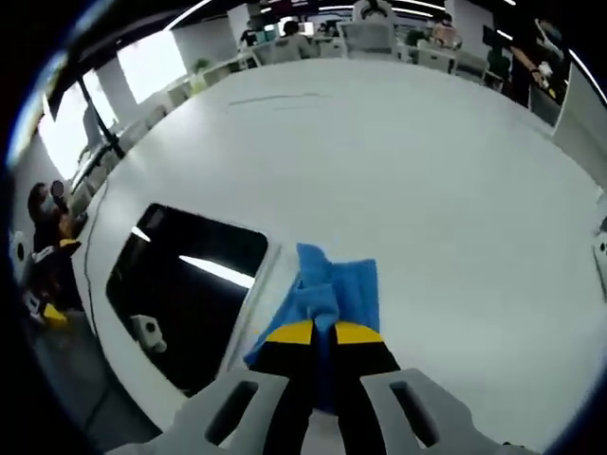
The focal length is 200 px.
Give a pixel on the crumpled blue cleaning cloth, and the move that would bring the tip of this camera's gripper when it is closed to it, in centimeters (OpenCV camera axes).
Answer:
[327,288], offset (-0.3, -2.3, -1.6)

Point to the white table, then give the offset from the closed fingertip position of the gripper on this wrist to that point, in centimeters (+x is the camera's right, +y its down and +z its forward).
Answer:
[427, 190], offset (10.6, -9.9, 5.0)

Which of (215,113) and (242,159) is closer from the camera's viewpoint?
(242,159)

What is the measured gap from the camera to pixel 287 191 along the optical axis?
7.78 inches

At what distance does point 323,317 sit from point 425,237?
11.0 cm

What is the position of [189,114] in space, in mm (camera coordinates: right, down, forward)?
(-400, -382, 468)

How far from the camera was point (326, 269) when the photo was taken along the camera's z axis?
0.126m

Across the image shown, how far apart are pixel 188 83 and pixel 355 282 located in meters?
4.620

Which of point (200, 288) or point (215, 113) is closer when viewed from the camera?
point (200, 288)

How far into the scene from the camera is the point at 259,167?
0.227 metres

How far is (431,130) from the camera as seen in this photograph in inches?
9.39

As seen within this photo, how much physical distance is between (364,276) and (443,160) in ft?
0.623

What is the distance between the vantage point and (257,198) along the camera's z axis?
19.8 centimetres

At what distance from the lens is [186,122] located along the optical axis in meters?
0.419

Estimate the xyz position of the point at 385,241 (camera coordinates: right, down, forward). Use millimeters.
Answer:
(59, 7, 155)

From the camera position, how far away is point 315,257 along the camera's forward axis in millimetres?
131

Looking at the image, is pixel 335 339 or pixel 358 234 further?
pixel 358 234

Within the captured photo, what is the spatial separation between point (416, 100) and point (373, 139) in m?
0.221

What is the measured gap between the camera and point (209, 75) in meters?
2.367

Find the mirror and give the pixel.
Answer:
[180, 284]
